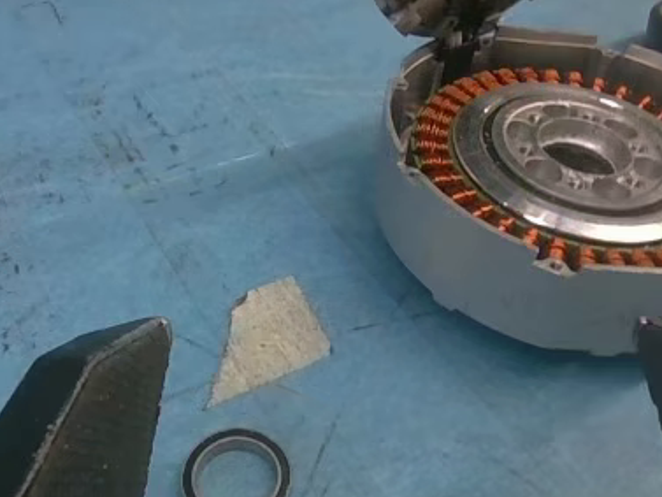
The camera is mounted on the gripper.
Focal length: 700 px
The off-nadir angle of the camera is 46°.
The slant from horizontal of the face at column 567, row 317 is 87°.
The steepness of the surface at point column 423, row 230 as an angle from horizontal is 88°.
